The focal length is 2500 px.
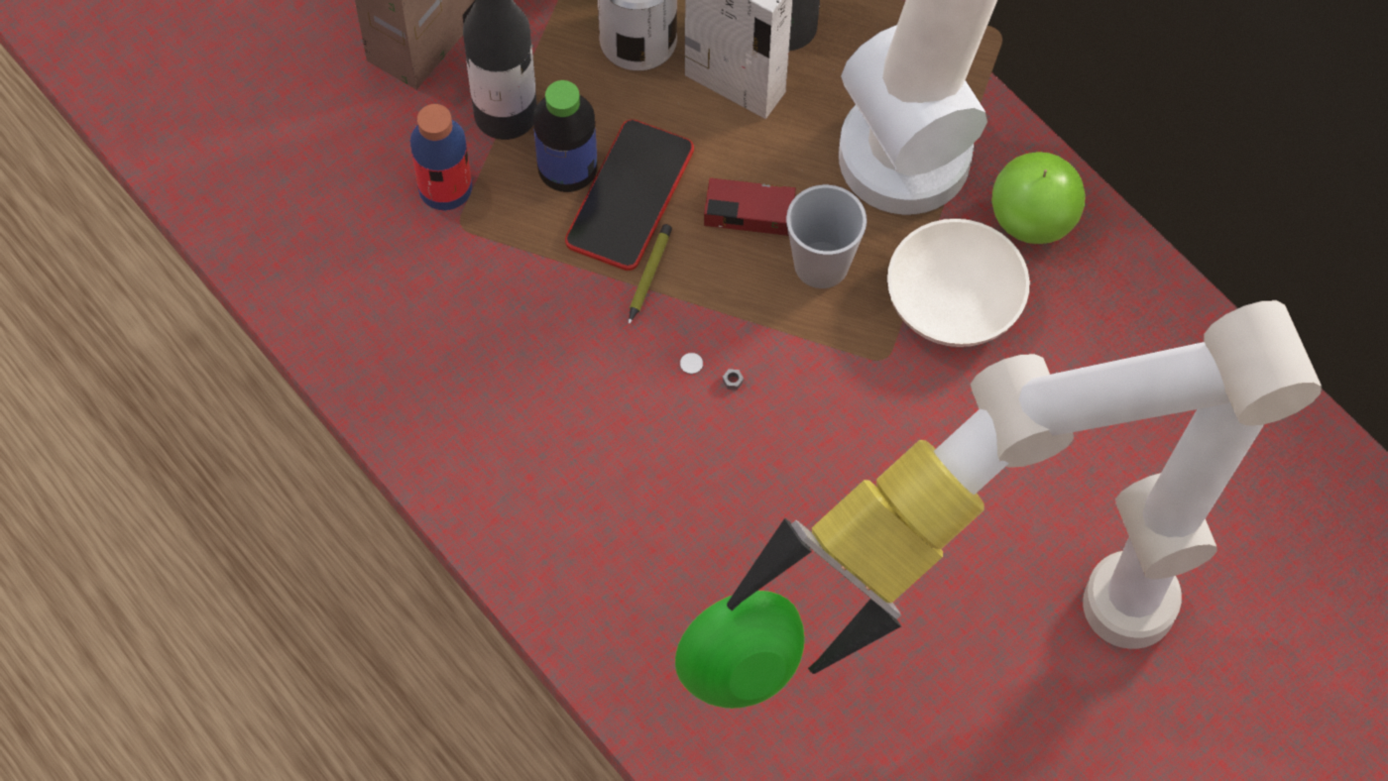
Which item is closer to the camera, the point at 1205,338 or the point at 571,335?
the point at 1205,338

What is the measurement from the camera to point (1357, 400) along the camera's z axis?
2830mm

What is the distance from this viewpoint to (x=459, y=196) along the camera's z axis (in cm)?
229.6

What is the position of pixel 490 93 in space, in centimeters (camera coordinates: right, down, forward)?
(-18.5, -27.0, 227.2)

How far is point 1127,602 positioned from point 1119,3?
88.9 cm

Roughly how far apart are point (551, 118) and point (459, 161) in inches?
3.66

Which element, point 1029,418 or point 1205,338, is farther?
point 1029,418

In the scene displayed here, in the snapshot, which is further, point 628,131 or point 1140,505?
point 628,131

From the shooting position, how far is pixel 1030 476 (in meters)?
2.196

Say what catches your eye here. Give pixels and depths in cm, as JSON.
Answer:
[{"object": "box", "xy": [748, 206], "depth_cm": 228.5}, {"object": "cup", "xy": [825, 234], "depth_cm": 228.2}]

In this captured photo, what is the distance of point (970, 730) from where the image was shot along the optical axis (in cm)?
209.3

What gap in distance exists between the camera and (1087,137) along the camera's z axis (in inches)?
116.88

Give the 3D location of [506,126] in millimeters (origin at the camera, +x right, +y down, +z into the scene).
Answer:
(-174, -245, 2321)

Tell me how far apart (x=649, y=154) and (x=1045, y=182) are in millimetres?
368

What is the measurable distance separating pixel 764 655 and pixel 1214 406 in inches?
15.70

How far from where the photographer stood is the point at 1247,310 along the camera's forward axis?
1.719m

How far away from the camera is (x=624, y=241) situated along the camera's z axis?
89.99 inches

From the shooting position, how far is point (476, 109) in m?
2.318
